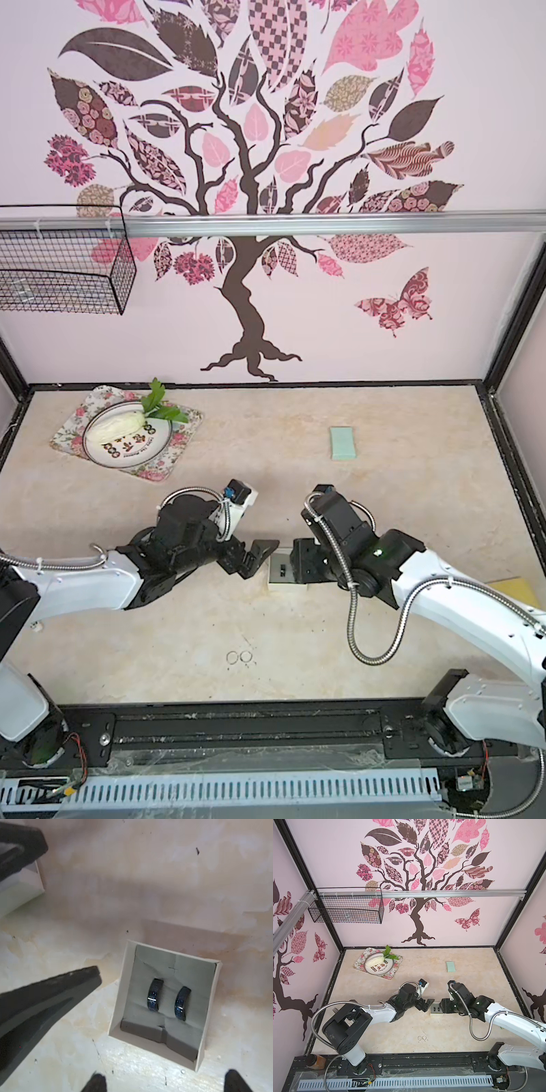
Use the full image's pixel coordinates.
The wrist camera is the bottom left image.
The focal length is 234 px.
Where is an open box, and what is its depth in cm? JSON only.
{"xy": [122, 990], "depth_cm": 20.2}
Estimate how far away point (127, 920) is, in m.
0.217
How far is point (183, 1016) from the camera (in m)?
0.175
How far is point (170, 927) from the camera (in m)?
0.204
